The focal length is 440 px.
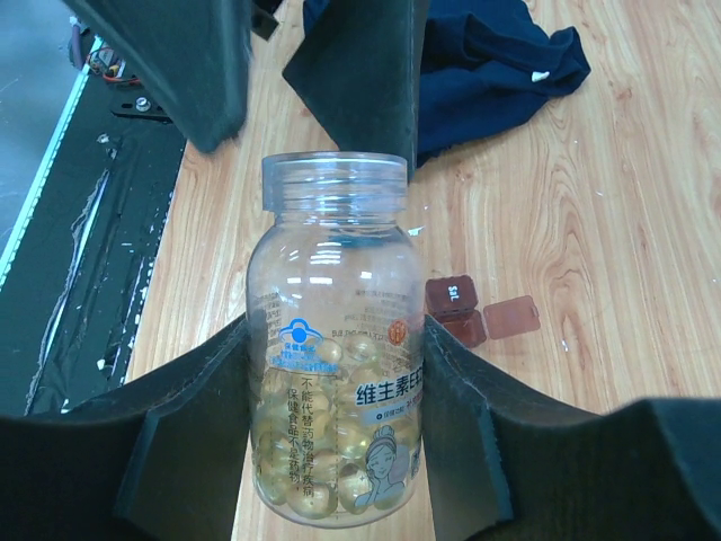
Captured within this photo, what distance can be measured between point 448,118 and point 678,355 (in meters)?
0.283

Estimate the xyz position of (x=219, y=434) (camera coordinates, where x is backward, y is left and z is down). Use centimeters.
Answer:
(-10.2, 3.2, 3.9)

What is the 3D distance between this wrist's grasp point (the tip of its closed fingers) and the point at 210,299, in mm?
244

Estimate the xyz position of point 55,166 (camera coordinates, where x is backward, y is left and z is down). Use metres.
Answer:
(-0.407, 0.283, -0.095)

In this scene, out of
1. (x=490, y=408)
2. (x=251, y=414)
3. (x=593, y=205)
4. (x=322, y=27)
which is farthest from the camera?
(x=593, y=205)

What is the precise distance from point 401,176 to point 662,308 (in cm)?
37.4

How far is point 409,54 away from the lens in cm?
14.9

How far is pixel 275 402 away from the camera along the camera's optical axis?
10.9cm

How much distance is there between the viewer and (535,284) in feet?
1.261

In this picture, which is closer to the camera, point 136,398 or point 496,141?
point 136,398

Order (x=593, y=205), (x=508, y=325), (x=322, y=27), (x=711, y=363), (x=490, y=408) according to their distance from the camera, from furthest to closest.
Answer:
(x=593, y=205) > (x=711, y=363) > (x=508, y=325) > (x=322, y=27) > (x=490, y=408)

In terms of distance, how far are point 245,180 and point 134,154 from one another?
11.1 centimetres

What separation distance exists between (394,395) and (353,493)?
1.03 inches

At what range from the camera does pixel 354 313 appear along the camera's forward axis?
0.342 ft

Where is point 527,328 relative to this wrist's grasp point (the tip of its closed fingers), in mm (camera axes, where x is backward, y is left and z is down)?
(-180, -135, 26)

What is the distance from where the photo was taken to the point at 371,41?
15.7 cm

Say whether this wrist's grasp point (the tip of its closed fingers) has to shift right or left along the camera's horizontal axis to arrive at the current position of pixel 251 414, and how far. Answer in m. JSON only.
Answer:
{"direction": "left", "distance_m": 0.023}

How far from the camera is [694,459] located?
0.103ft

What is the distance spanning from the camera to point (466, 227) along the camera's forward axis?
0.405 metres

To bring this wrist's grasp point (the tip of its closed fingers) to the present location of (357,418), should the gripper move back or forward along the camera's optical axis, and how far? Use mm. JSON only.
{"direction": "back", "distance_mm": 43}

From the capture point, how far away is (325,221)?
107 millimetres

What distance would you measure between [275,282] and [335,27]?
0.363 feet

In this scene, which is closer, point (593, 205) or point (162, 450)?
point (162, 450)

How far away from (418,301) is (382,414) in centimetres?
3.0

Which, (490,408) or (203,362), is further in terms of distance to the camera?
(203,362)

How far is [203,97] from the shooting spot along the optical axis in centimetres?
8.5

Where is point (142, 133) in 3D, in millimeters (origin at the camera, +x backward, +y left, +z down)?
(-428, 211, -132)
